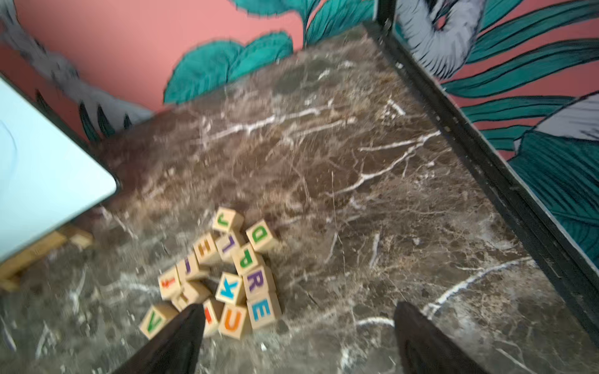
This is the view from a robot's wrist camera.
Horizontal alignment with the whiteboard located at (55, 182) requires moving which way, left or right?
Left.

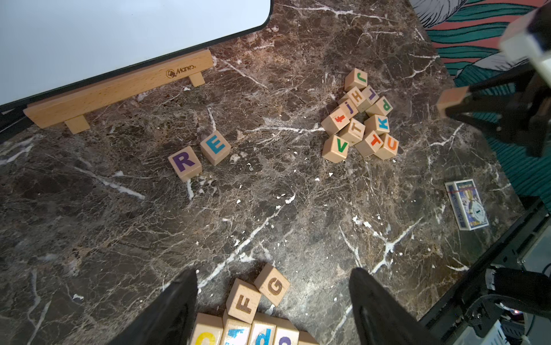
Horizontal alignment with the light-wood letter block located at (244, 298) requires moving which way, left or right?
Left.

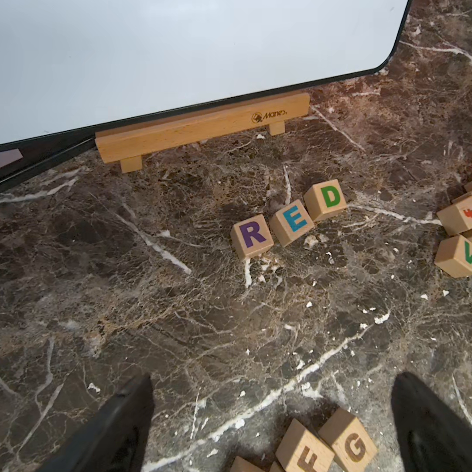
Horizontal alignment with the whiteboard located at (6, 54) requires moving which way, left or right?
Left.

